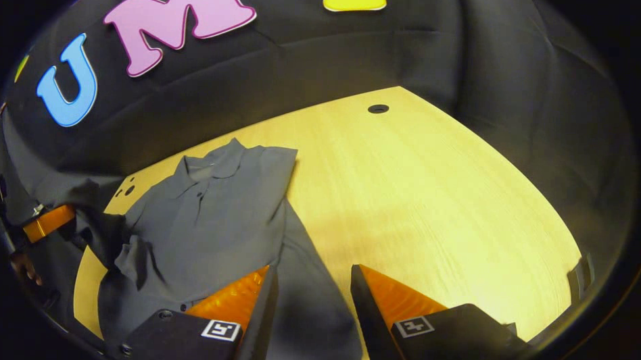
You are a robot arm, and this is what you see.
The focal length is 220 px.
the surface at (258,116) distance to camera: 23.4 in
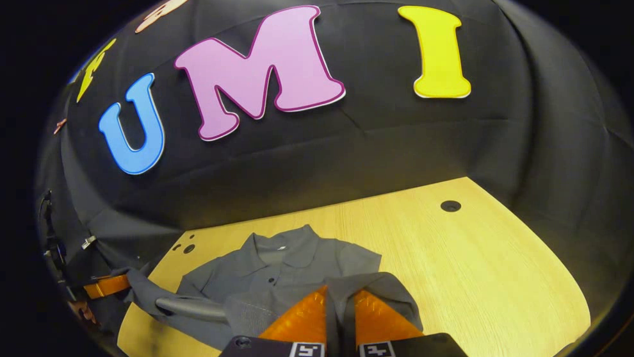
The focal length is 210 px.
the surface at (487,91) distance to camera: 14.3 in
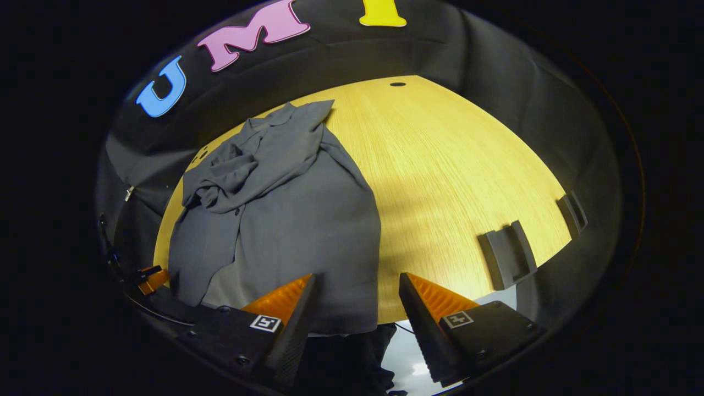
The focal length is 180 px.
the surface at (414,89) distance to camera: 16.0 in
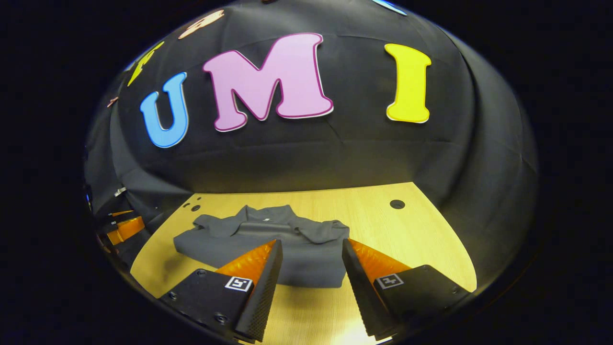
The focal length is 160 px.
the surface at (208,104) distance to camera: 13.7 in
